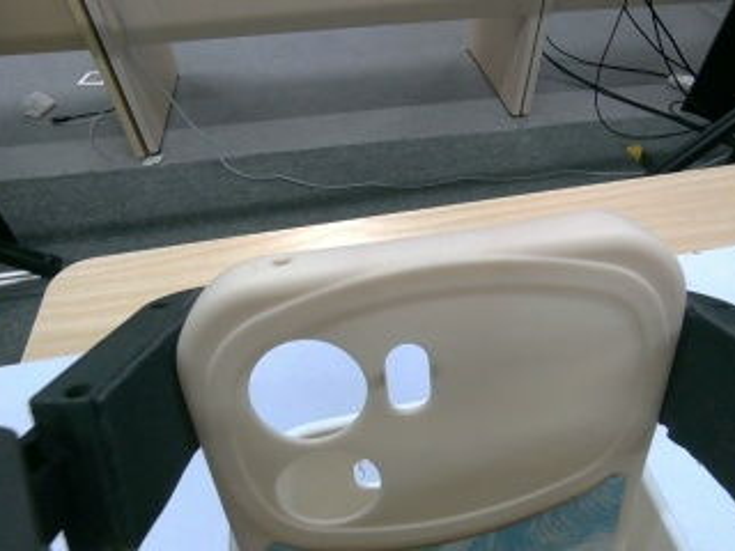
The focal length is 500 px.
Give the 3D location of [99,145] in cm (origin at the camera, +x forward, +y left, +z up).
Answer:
(167.0, 87.6, 42.6)

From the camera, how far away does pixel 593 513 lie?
9.4cm

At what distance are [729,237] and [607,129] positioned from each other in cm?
143.3

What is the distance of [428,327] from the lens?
0.076 m

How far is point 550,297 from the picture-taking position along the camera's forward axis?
0.075 metres

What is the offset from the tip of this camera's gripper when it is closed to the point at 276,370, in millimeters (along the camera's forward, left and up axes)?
(138, 60, -40)

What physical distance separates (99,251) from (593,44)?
1923 millimetres

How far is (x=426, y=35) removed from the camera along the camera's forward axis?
2.133m

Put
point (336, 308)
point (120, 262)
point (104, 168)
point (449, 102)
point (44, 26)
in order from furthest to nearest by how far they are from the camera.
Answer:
point (449, 102) → point (104, 168) → point (44, 26) → point (120, 262) → point (336, 308)

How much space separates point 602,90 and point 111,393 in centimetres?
201.0

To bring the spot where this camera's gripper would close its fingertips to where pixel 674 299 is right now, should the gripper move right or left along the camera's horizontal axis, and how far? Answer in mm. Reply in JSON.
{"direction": "right", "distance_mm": 35}

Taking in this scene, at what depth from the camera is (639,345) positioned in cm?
8.0

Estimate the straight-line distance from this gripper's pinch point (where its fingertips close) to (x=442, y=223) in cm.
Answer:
24.9

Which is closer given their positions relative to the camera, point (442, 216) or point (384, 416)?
point (384, 416)

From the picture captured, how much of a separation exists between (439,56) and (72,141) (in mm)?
1380

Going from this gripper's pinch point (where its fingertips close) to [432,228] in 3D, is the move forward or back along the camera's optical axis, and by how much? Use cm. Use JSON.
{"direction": "forward", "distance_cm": 23.9}

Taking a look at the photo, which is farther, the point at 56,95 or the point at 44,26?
the point at 56,95

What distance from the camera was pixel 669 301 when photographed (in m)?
0.078

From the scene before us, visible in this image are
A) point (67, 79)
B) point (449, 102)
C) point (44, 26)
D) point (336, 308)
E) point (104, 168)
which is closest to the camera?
point (336, 308)

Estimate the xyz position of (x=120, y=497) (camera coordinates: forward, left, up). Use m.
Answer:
(0.067, 0.033, -0.029)

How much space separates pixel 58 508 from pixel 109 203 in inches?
62.38

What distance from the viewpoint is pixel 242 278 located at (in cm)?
7.5

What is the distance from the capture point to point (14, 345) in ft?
3.685

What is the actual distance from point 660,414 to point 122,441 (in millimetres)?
91

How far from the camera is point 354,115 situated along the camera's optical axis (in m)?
1.725

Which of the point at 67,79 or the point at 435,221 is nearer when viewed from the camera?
the point at 435,221

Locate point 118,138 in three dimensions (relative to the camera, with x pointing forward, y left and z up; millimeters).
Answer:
(1695, 829, 456)
